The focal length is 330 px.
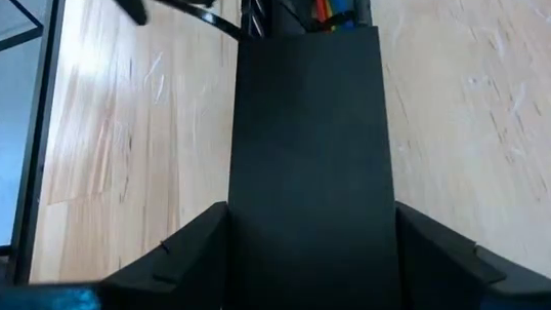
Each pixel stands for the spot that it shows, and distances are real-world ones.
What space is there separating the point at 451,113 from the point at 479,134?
0.048 ft

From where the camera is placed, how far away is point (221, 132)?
177 millimetres

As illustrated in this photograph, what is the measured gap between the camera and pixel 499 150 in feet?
0.424

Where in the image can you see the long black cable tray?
(309, 151)

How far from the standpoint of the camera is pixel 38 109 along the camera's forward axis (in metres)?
0.237

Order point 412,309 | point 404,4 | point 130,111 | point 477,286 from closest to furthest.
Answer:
1. point 477,286
2. point 412,309
3. point 404,4
4. point 130,111

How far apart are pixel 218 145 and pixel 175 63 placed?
2.65 inches

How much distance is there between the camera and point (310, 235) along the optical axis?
8.6cm

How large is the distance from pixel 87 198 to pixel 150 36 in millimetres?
111

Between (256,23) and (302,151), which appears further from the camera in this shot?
(256,23)

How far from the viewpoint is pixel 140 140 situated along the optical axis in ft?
0.638

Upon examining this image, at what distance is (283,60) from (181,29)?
0.426 ft

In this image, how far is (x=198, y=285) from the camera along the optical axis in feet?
0.215

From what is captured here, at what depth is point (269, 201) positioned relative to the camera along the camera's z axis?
0.092m

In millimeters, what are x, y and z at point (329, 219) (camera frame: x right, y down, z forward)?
(14, 17, 87)

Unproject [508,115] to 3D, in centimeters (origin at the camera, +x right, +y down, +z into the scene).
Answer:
(9.5, -1.6, 13.2)

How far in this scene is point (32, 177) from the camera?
219 mm

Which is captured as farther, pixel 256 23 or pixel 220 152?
pixel 220 152
